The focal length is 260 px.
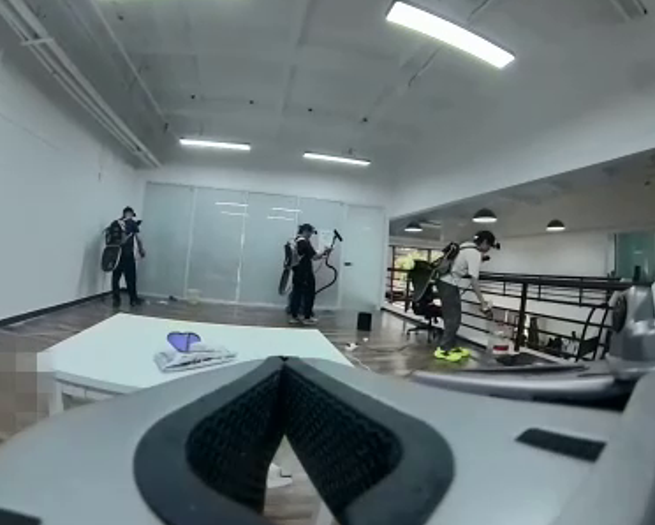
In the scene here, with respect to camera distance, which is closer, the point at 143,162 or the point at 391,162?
the point at 143,162

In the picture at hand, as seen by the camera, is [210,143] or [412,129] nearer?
[210,143]

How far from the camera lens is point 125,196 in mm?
3866

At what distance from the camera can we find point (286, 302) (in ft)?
16.789

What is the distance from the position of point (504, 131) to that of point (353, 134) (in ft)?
8.554

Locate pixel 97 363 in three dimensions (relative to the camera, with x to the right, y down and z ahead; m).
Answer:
(-0.552, 0.272, 0.496)

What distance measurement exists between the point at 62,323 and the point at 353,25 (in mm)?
4686

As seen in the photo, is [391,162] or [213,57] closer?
[213,57]

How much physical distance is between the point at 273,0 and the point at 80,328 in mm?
4069

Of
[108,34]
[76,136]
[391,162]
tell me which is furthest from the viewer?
[391,162]

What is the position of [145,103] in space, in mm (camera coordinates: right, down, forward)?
(-2887, -2575, 3187)

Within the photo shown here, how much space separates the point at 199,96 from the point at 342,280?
4.346 meters

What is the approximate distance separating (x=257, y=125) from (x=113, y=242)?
3290mm

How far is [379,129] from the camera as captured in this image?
4657 millimetres

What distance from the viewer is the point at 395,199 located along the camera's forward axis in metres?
5.487

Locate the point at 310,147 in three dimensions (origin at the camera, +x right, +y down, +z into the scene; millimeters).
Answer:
(-303, -2416, 5242)

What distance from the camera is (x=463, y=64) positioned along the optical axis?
2823mm

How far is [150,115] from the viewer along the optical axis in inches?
138.26

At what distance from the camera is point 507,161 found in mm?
3003

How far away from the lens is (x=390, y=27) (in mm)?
2334

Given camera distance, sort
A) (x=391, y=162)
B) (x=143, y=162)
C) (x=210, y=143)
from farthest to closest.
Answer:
(x=391, y=162), (x=143, y=162), (x=210, y=143)

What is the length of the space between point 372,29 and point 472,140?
6.975ft

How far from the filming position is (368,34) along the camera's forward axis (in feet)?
8.103
